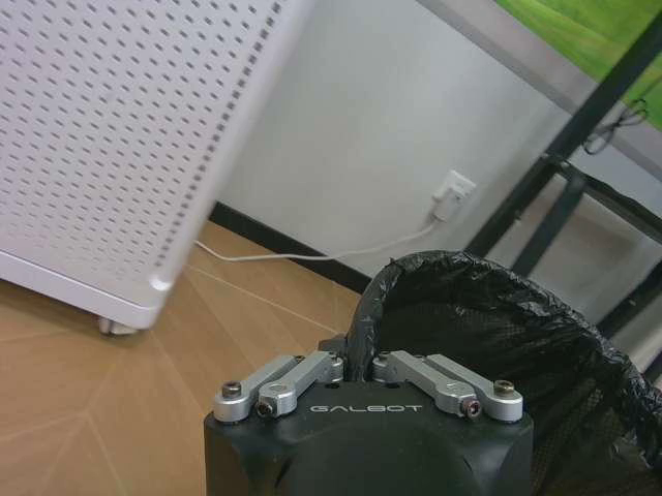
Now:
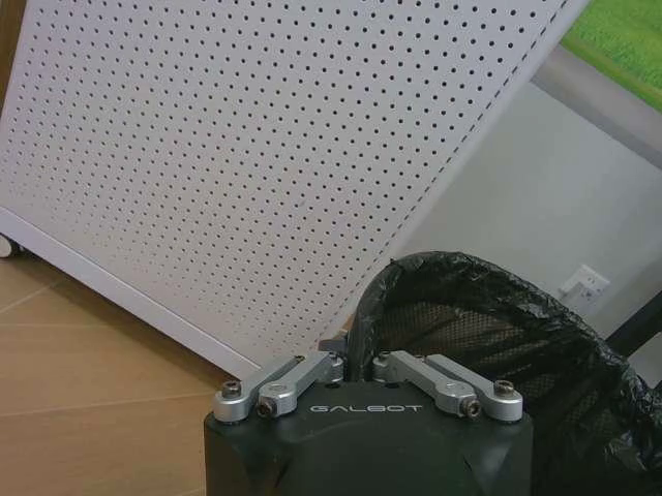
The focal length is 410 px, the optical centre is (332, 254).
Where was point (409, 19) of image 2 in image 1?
out of view
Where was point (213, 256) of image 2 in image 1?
[18, 171]
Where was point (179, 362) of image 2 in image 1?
[15, 302]
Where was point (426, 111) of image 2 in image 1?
out of view
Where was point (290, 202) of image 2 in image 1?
[95, 96]
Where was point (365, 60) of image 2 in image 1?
out of view
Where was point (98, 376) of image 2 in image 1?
out of view
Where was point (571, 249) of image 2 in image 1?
[439, 156]
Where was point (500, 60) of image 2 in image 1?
out of view
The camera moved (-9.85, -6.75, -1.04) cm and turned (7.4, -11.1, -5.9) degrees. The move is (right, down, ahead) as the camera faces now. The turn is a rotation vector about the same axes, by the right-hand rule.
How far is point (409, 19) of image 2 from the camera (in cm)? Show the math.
Match in image 1: out of view, so can't triangulate
Depth ≈ 42.5 cm
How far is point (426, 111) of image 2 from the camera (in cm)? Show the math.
Match in image 1: out of view, so can't triangulate
Depth ≈ 45.4 cm
